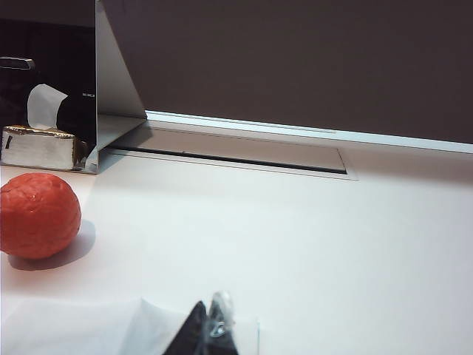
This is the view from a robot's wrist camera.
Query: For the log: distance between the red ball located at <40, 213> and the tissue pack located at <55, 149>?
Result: It comes to 19.6 cm.
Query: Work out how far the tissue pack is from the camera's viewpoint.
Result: Estimated at 43.9 cm.
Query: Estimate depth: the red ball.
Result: 27.3 cm or so.
